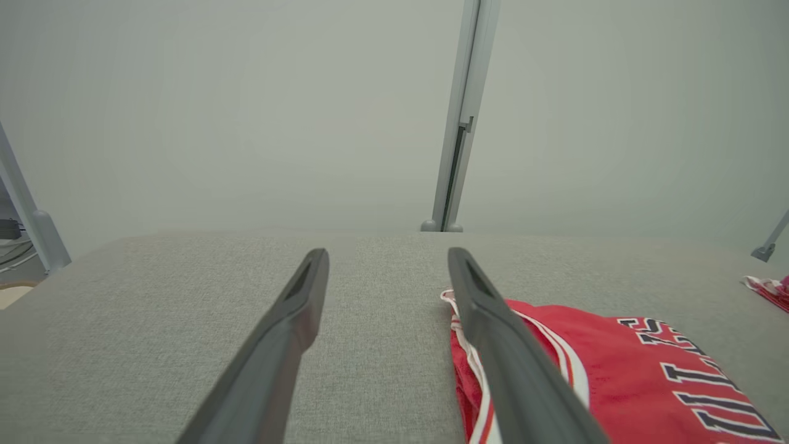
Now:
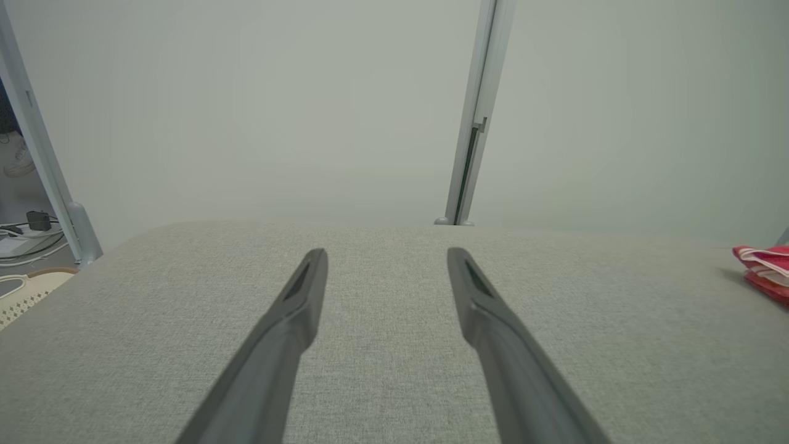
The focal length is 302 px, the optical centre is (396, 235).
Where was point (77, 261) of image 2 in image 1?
[47, 272]
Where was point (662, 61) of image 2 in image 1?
[653, 59]
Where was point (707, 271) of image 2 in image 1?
[704, 279]
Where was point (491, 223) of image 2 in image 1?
[480, 227]
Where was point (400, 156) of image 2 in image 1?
[384, 158]
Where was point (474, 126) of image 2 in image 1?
[461, 125]
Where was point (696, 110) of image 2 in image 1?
[687, 109]
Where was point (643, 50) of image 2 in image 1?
[634, 47]
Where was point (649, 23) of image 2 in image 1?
[640, 18]
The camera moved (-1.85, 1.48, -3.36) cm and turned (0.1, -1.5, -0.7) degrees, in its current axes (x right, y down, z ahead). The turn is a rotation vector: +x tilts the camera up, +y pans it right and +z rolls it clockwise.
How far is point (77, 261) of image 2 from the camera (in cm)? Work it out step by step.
In image 1: (47, 272)
Lens distortion: too large to triangulate
Depth: about 77.6 cm
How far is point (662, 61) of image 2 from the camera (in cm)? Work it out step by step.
In image 1: (653, 59)
Lens distortion: too large to triangulate
Depth: about 65.3 cm
